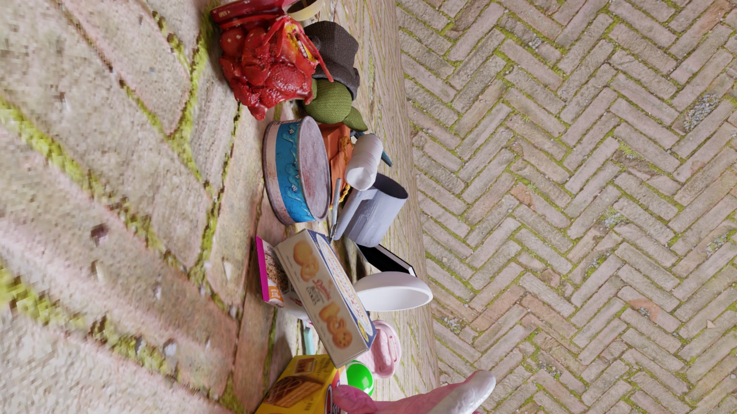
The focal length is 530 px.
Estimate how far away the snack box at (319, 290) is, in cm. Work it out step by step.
Opposite edges: (295, 234), (359, 356)
True size across the view ≈ 15.9 cm
Apparent size = sqrt((359 - 295)^2 + (356 - 234)^2) = 138 px
Depth = focal length * true size / apparent size = 530 * 15.9 / 138 = 61.1 cm
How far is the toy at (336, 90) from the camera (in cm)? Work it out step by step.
Opposite edges: (324, 20), (335, 123)
True size across the view ≈ 15.1 cm
Apparent size = sqrt((335 - 324)^2 + (123 - 20)^2) = 104 px
Depth = focal length * true size / apparent size = 530 * 15.1 / 104 = 77.0 cm
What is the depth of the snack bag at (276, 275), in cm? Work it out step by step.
Opposite edges: (257, 236), (299, 319)
True size across the view ≈ 10.7 cm
Apparent size = sqrt((299 - 257)^2 + (319 - 236)^2) = 93 px
Depth = focal length * true size / apparent size = 530 * 10.7 / 93 = 61.0 cm
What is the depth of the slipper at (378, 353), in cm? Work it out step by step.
Opposite edges: (393, 328), (372, 374)
True size across the view ≈ 9.1 cm
Apparent size = sqrt((393 - 372)^2 + (374 - 328)^2) = 51 px
Depth = focal length * true size / apparent size = 530 * 9.1 / 51 = 94.6 cm
